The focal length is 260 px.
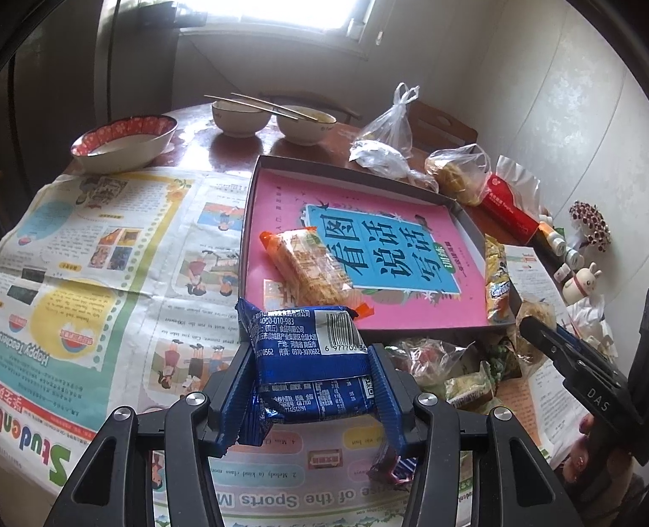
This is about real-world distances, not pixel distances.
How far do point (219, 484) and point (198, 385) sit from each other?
0.07m

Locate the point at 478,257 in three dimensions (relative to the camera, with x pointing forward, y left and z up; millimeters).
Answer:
(315, -212, 12)

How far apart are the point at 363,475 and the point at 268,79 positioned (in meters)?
1.37

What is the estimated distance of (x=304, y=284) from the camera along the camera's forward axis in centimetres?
17.8

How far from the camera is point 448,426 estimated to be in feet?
0.20

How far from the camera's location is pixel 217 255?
0.22 metres

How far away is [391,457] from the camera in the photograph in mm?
126

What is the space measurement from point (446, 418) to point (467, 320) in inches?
8.01

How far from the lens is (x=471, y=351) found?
0.22 meters

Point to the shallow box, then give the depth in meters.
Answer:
(460, 215), 0.359 meters

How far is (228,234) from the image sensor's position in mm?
238

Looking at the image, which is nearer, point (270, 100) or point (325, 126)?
point (325, 126)

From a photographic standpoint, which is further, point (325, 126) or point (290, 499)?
point (325, 126)

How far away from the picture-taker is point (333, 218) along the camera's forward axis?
0.29 metres

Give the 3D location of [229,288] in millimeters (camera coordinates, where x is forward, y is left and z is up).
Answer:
(197, 75, -19)

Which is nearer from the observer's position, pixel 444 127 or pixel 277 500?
pixel 277 500

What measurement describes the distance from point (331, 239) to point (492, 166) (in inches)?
47.28

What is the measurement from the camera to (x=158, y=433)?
5.7 cm

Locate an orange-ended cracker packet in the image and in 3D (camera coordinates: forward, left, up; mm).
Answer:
(312, 271), at (186, 9, -6)

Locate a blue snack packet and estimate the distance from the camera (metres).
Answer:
[312, 355], 0.101 metres

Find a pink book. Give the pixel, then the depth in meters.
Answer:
[362, 245], 0.265 meters
